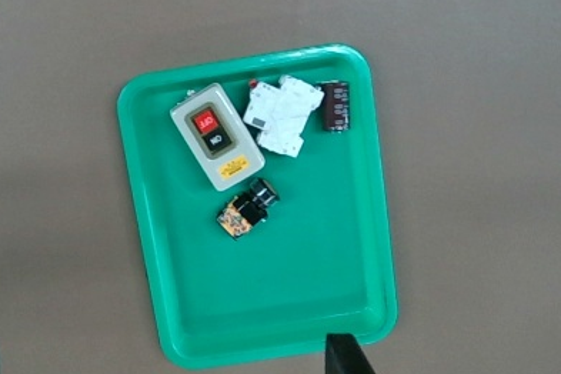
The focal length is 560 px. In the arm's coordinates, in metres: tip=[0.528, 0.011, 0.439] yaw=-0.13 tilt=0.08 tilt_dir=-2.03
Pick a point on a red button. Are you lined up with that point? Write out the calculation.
Red button: at (206, 123)
Where the gripper would land: (200, 135)
Gap right in the picture ≈ 0.007 m
Gap up in the picture ≈ 0.012 m
Picture right, in the arm's axes = (cos(yaw), sin(yaw)) = (cos(-0.13), sin(-0.13)) = (0.992, -0.130)
Picture up, in the arm's axes = (-sin(yaw), cos(yaw)) = (0.130, 0.992)
Move = gap right · picture right + gap up · picture up = 0.007 · (0.992, -0.130) + 0.012 · (0.130, 0.992) = (0.009, 0.011) m
Target = tip + move = (0.528, 0.011) + (0.009, 0.011) = (0.537, 0.022) m
Length of the move = √(0.009² + 0.011²) = 0.014 m
Lined up (within 0.02 m)? 0.014 < 0.02, so yes
